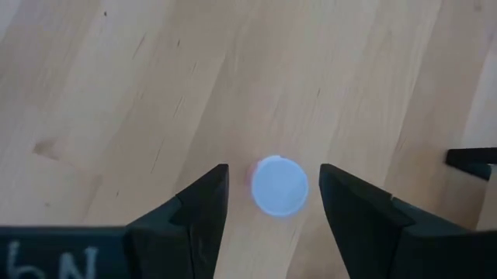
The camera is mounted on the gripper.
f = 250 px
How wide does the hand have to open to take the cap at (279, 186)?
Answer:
Around 2.8 cm.
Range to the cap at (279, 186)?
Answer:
Around 11.7 cm.
